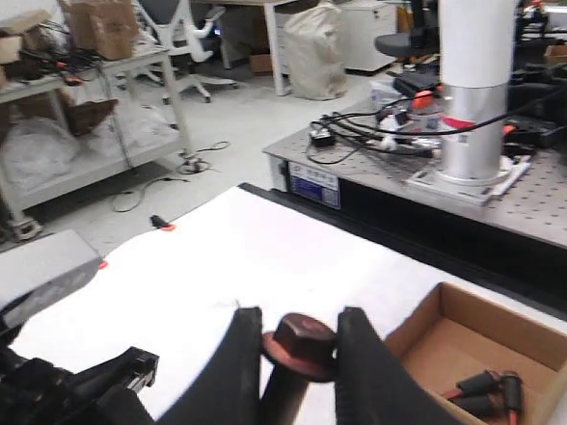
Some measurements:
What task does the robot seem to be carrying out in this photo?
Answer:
It seems to be handling a red and black object at a white table, perhaps to move it into or out of an open box.
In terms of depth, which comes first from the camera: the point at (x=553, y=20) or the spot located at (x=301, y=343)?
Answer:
The spot located at (x=301, y=343)
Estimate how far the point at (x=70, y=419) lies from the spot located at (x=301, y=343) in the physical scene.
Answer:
Approx. 18 cm
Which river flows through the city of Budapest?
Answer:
The Danube
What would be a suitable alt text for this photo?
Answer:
A gripper holds a red and black object over a white table in a cluttered workshop or lab.
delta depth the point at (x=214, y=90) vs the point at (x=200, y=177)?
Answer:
Approx. 138 cm
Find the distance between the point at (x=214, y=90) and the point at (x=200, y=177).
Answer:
Approx. 164 cm
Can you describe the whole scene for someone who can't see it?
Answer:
A dark gripper holds a reddish, black-sided object above a white tabletop, with an open brown box holding red and black items to the right. Behind it is a metal bench with perforations, a white cylindrical piece of equipment and black cables. Further back are more tables, plastic bags, boxes and chairs on a grey floor.
